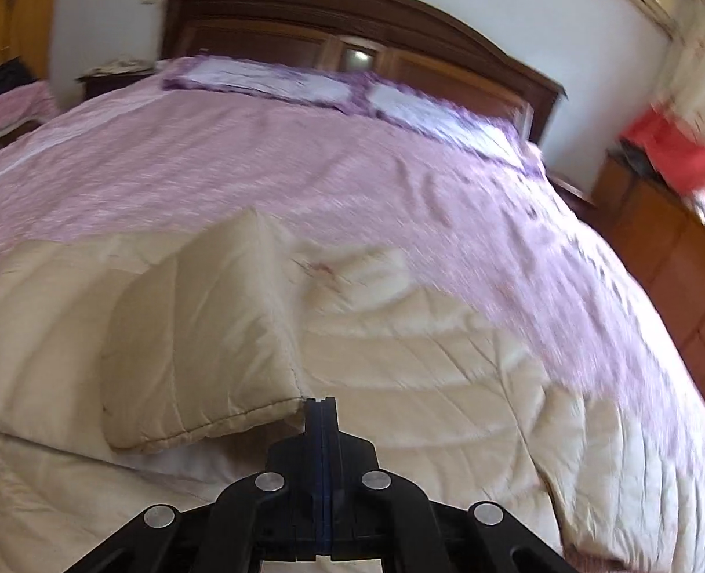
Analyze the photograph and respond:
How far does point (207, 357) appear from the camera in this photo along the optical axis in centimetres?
14.0

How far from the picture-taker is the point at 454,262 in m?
0.450

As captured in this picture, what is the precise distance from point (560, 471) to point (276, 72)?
1.531 meters

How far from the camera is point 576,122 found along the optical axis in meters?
1.587

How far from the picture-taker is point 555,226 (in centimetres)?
80.8

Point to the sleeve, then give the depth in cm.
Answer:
[199,350], 14.5 cm

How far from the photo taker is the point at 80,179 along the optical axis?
39.7cm

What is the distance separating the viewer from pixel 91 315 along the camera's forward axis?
20.3 cm

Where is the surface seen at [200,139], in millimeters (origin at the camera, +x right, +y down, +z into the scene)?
(-283, -290, 602)

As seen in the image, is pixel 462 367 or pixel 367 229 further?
pixel 367 229

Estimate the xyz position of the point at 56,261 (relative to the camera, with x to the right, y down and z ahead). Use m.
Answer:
(-0.250, -0.029, 0.228)

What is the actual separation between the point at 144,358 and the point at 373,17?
1790 millimetres

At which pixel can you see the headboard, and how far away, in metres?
[350, 24], 1.361 metres

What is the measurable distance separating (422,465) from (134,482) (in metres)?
0.157

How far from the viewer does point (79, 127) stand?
0.595m

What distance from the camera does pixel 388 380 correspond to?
9.22 inches

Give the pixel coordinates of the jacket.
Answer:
(437,384)

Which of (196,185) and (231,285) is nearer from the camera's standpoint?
(231,285)

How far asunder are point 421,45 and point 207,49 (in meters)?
1.012
